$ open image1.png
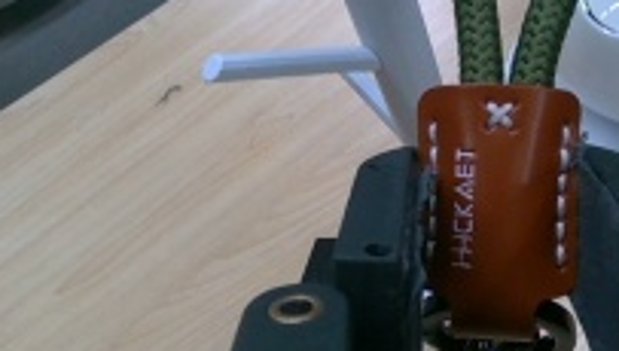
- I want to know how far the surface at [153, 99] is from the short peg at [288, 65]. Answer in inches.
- Roughly 11.7 in.
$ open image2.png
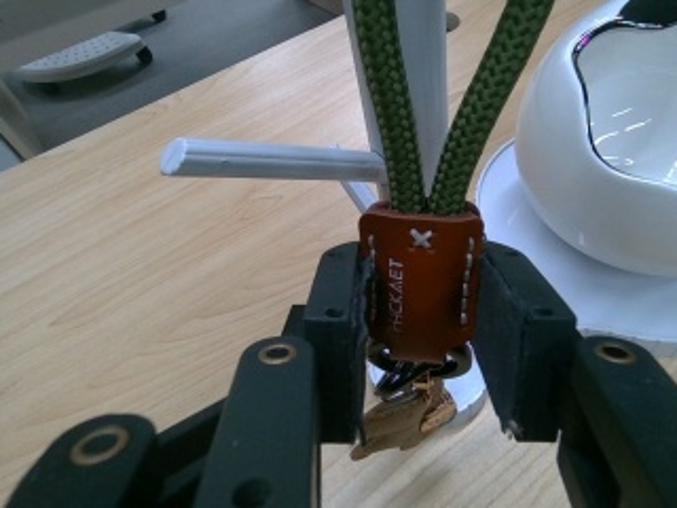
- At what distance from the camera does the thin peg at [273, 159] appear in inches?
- Roughly 3.6 in.
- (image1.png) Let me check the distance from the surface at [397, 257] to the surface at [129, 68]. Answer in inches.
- Roughly 17.4 in.
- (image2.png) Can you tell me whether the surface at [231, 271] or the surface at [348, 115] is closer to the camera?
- The surface at [231, 271].
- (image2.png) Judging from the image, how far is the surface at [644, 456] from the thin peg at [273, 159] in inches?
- Roughly 3.0 in.
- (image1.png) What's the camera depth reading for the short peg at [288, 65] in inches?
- Roughly 6.9 in.
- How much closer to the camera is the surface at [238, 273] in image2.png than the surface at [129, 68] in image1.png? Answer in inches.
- 8.3 in.
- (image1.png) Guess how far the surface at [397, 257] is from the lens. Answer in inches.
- Roughly 3.0 in.
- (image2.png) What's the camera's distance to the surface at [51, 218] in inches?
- Roughly 13.5 in.
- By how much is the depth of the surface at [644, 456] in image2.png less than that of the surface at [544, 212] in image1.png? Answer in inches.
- 1.5 in.
